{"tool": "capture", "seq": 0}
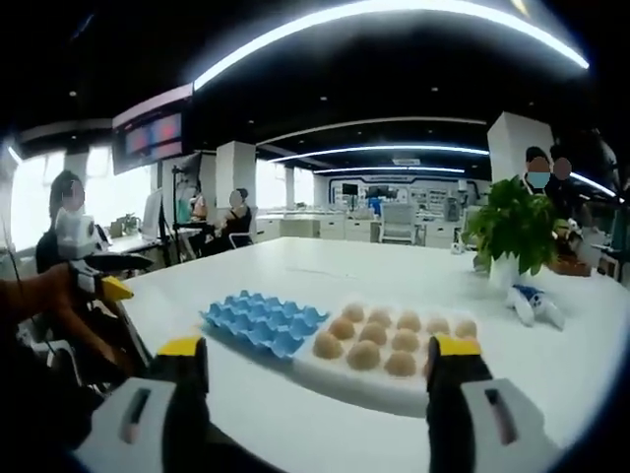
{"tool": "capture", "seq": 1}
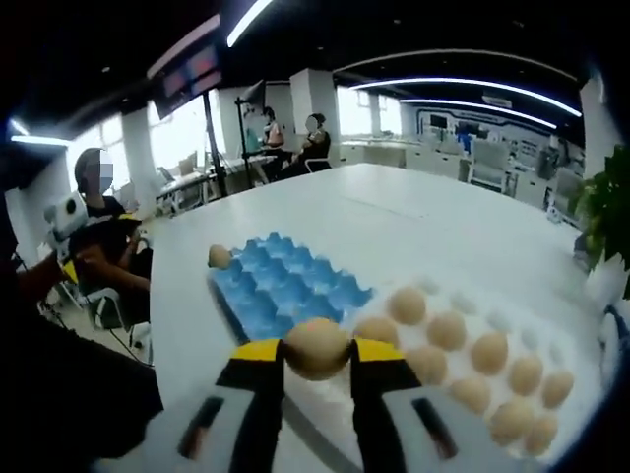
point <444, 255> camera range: 0.3 m
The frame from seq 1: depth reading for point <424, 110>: 5.9 m
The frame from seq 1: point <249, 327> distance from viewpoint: 0.2 m
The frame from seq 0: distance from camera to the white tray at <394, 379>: 0.2 m
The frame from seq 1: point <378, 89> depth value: 5.2 m
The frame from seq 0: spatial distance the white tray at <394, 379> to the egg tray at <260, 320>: 0.2 m
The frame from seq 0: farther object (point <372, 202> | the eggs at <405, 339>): point <372, 202>
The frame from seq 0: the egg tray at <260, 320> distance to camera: 0.3 m
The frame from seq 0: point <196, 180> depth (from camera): 1.7 m
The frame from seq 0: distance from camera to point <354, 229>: 2.9 m
